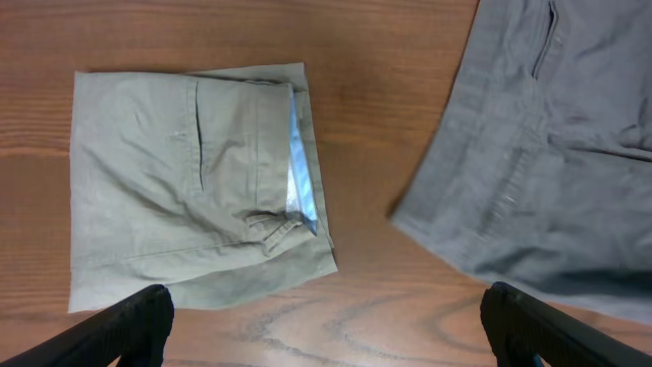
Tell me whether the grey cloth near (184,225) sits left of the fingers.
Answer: yes
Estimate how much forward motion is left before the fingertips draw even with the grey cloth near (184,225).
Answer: I'd say 22.9 centimetres.
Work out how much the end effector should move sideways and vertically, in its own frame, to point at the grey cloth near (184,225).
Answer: It's 15.5 centimetres left and 12.5 centimetres down.
